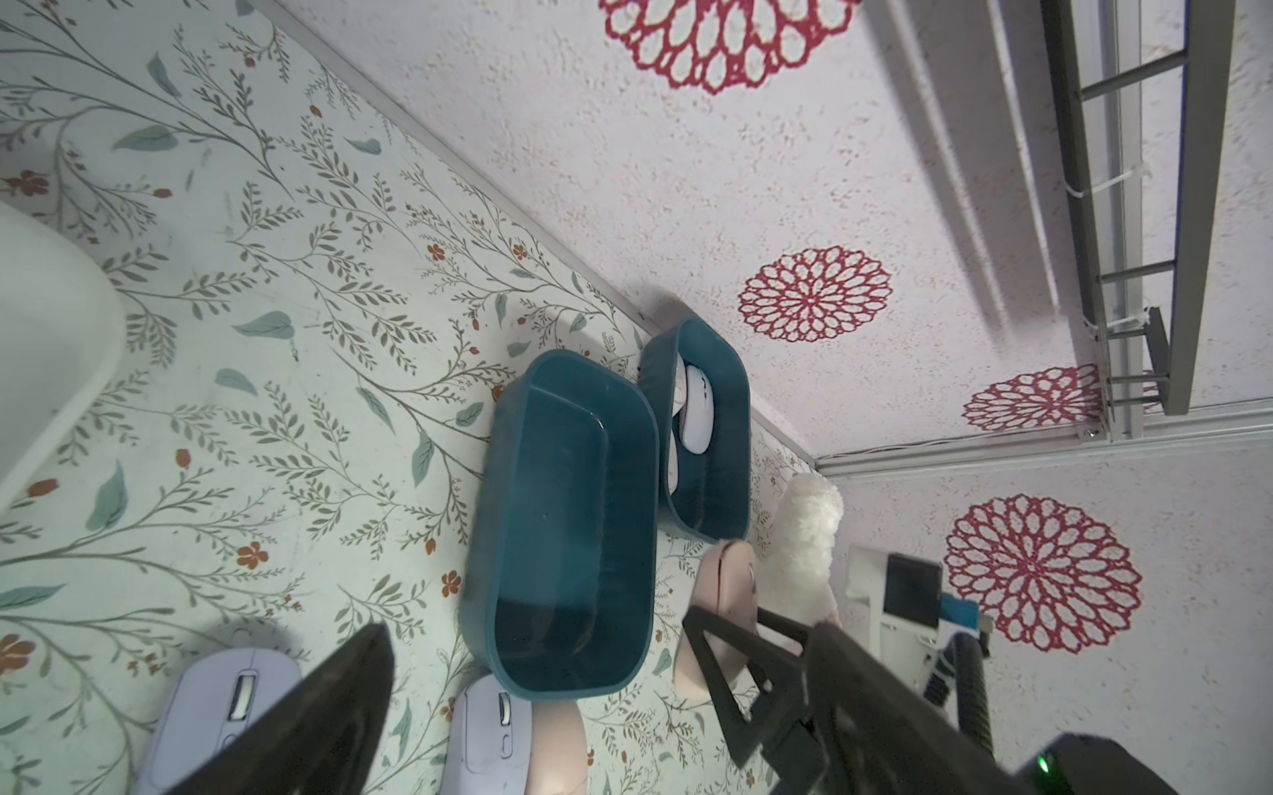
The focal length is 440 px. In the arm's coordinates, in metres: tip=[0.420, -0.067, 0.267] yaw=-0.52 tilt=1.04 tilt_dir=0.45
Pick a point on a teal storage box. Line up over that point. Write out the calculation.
Teal storage box: pixel (559, 583)
Spot straight below the gripper: (311, 585)
Error right in the picture ~ 0.197 m
Error up in the picture ~ -0.007 m
Picture right, in the arm's axes = (cos(yaw), sin(yaw)) = (cos(-0.52), sin(-0.52)) = (0.868, -0.497)
Picture up, in the arm's axes = (-sin(yaw), cos(yaw)) = (0.497, 0.868)
Move = error right * picture right + error up * picture up = 0.197 * (0.868, -0.497) + (-0.007) * (0.497, 0.868) = (0.168, -0.104) m
Goal = tip + move = (0.420, -0.067) + (0.168, -0.104) = (0.588, -0.171) m
Length of the move = sqrt(0.168**2 + (-0.104)**2) = 0.198 m
Lined up before the move (within 0.02 m)? 0.198 >= 0.02, so no
